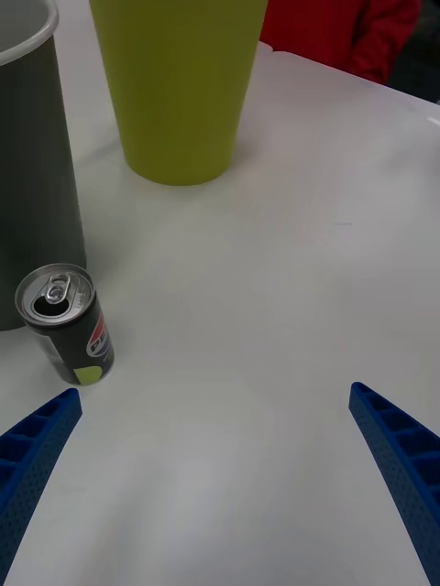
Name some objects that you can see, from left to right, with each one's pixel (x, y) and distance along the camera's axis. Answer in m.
dark gray cup: [40, 217], 0.275 m
black soda can: [60, 303], 0.246 m
yellow-green cup: [178, 71], 0.364 m

